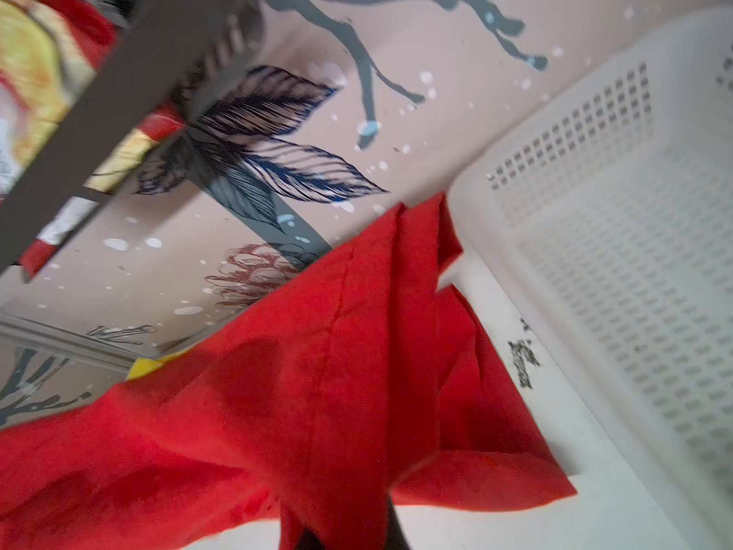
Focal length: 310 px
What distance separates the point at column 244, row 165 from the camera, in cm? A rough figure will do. 43 cm or so.
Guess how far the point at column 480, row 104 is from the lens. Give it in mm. The point at column 480, row 104 sits about 401 mm away.
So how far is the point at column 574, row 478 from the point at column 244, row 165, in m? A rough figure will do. I get 0.49 m.
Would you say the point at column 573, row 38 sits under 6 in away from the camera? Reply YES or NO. NO
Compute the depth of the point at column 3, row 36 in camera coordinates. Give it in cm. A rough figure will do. Depth: 20 cm.
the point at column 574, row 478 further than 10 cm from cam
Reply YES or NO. YES
